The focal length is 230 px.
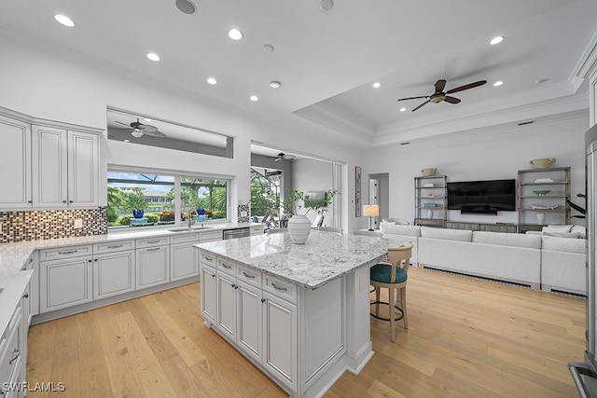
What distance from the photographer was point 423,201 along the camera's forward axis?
7113 millimetres

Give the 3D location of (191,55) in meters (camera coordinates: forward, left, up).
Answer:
(2.94, 1.35, 1.81)

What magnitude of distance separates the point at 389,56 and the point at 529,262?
3.57 meters

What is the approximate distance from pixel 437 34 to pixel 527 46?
1933 millimetres

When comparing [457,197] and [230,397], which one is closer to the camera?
[230,397]

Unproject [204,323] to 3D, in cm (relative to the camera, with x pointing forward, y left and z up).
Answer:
(257, 103, -138)

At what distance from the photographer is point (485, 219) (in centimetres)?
619

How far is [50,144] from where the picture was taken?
2.69 metres

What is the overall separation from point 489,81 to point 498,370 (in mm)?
4706

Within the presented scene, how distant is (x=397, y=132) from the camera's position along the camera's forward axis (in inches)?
266

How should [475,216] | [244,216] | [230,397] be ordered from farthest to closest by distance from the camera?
[475,216] > [244,216] > [230,397]

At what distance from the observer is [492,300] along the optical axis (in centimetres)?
313

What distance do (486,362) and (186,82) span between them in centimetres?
487

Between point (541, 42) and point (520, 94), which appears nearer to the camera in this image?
point (541, 42)

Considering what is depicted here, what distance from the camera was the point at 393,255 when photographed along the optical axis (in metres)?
2.24

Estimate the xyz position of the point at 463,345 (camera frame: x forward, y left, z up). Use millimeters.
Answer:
(2217, -1563, -1390)

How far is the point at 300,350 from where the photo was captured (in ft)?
4.99

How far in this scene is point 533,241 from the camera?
11.3 ft

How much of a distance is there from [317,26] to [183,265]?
3.69 metres

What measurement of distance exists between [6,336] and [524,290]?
5317 mm

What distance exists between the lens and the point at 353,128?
639 centimetres

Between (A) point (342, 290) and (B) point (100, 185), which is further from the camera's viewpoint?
(B) point (100, 185)

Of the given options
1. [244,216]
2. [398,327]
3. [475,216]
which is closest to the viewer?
[398,327]
